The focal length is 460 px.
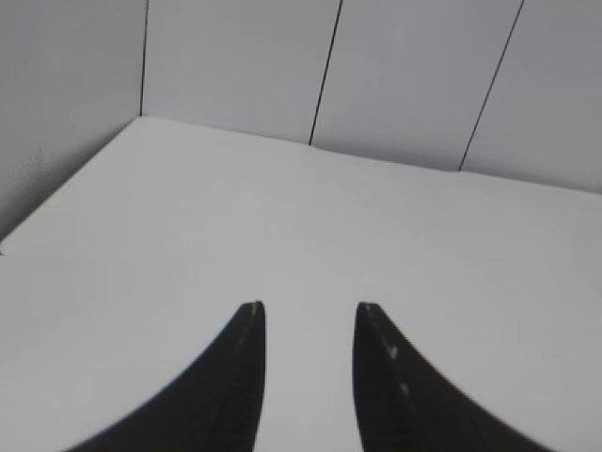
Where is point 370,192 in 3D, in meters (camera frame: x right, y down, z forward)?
(0.091, -0.028, 0.633)

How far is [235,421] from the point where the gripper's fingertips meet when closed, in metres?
0.047

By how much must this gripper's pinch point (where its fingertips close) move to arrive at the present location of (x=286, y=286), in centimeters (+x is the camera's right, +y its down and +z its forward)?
(-1.9, 3.7, 31.4)

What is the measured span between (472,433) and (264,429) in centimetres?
26.9

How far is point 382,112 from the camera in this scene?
0.690m

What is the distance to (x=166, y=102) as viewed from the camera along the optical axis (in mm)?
679

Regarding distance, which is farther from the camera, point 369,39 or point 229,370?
point 369,39

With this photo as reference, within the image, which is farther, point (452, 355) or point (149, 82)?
point (149, 82)

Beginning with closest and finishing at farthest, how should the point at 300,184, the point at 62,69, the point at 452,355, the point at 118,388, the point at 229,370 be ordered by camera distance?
1. the point at 229,370
2. the point at 118,388
3. the point at 452,355
4. the point at 62,69
5. the point at 300,184

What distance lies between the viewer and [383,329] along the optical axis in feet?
0.334

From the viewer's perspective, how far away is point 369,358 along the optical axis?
0.324 feet

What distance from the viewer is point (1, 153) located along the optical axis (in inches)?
17.45

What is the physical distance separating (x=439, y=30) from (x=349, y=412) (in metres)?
0.523

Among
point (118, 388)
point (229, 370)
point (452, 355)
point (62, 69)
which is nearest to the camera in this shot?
point (229, 370)

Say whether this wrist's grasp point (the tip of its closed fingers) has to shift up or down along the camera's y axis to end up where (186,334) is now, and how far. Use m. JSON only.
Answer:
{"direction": "down", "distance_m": 0.063}

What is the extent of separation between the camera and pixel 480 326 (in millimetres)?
439

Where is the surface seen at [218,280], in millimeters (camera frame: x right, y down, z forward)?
(-78, 62, 424)

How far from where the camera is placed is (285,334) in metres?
0.382

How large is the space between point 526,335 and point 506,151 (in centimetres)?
36.9

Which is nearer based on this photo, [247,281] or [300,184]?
[247,281]

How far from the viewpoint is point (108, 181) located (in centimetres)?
53.7

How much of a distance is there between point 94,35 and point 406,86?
414 mm

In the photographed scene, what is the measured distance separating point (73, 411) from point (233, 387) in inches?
10.73

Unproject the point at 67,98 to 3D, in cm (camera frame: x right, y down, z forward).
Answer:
(-26.3, -12.7, 51.9)

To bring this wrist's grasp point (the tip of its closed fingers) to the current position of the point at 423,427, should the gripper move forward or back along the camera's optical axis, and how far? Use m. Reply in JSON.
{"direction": "back", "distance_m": 0.052}

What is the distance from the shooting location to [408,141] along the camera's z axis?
711 millimetres

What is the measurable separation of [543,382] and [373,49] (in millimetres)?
463
